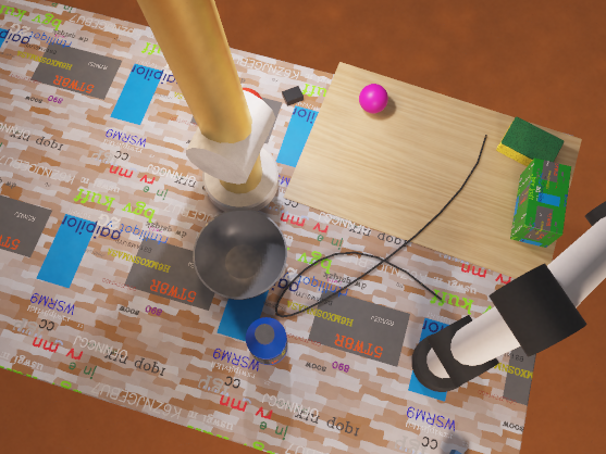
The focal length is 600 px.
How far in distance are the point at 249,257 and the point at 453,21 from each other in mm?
1661

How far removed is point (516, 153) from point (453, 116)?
14.3 cm

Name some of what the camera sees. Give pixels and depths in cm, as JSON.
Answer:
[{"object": "bowl", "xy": [239, 254], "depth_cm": 109.5}, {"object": "box", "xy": [541, 203], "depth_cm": 104.7}]

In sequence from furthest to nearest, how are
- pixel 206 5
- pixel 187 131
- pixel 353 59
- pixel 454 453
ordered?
pixel 353 59, pixel 187 131, pixel 454 453, pixel 206 5

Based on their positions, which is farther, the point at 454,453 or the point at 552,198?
the point at 552,198

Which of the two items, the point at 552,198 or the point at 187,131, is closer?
the point at 552,198

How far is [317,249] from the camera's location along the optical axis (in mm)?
1102

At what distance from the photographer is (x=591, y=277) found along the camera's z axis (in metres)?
0.706

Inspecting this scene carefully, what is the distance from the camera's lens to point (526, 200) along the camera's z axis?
3.485ft

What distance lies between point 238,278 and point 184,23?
1.708 ft

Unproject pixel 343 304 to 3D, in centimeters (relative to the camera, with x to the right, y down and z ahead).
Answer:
(7.1, 13.8, 106.8)

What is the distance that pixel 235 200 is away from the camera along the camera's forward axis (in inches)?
43.17

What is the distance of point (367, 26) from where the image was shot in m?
2.333

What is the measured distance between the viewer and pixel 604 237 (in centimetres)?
75.4

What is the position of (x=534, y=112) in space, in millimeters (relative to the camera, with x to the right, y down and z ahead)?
(851, -421, 2207)

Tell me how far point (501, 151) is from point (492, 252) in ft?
0.670

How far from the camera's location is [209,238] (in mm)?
1078

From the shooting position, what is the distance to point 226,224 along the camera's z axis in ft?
3.567
